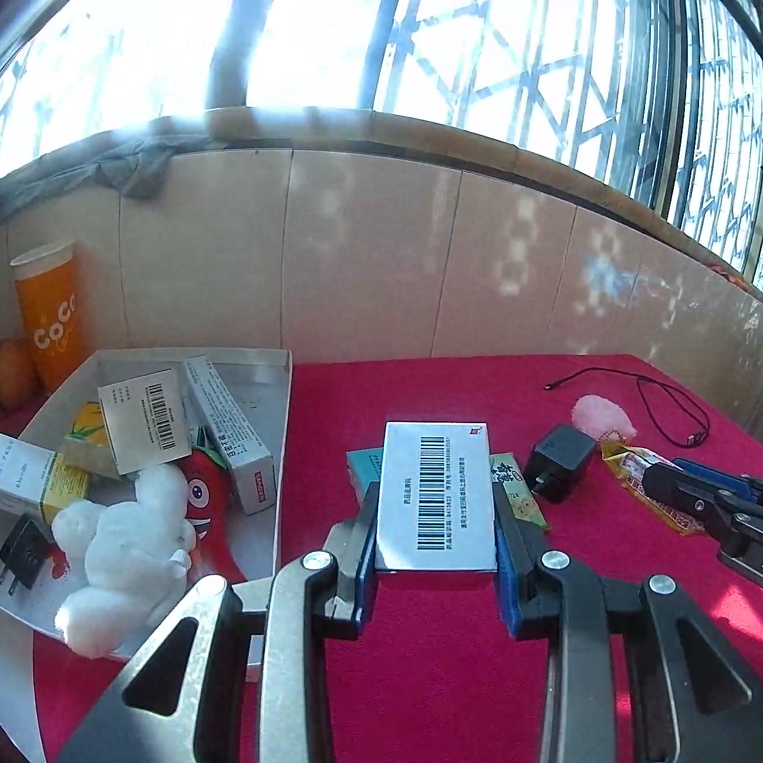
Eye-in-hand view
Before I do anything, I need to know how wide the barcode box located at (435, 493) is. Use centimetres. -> Roughly 3.2 centimetres.
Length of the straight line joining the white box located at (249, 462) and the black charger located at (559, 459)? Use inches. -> Roughly 8.8 inches.
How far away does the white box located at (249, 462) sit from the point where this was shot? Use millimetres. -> Roughly 202 millimetres.
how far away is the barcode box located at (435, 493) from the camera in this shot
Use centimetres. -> Roughly 10.0 centimetres.
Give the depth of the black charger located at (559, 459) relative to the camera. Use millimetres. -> Roughly 272 millimetres.
